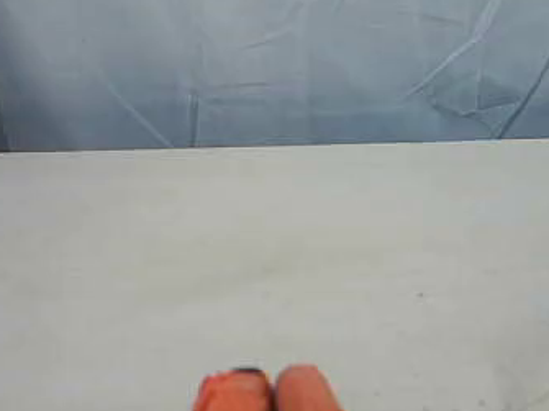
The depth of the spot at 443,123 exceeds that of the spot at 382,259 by 22.6 centimeters.
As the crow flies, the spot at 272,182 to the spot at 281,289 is 15.1 centimeters.
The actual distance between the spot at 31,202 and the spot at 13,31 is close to 19.6 centimeters.
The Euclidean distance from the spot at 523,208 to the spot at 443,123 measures 18.8 centimeters.
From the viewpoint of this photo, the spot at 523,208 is 57.7 centimeters away.
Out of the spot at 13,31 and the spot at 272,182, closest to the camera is the spot at 272,182.
